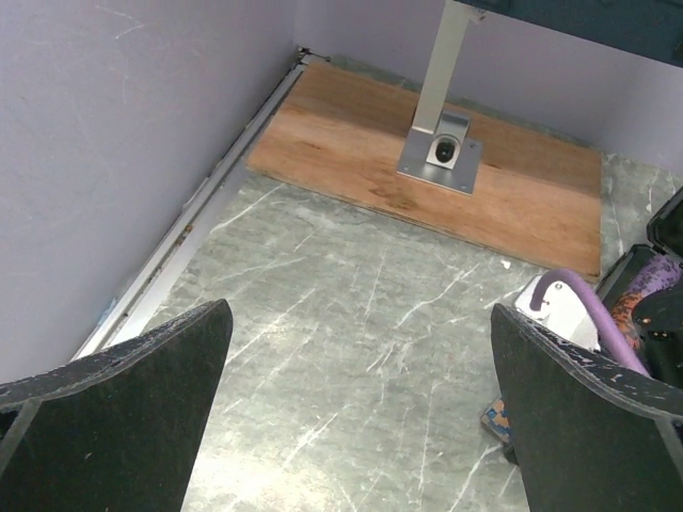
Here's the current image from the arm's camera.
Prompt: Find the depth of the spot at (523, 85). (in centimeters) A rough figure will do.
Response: 63 centimeters.

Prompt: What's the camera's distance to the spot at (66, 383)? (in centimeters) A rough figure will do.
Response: 9 centimeters.

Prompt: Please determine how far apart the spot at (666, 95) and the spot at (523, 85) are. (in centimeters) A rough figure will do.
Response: 18 centimeters.

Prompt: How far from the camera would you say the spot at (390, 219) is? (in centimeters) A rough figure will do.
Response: 55 centimeters.

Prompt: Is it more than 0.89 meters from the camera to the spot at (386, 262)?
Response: No.

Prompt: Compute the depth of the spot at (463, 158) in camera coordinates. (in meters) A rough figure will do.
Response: 0.59 meters.

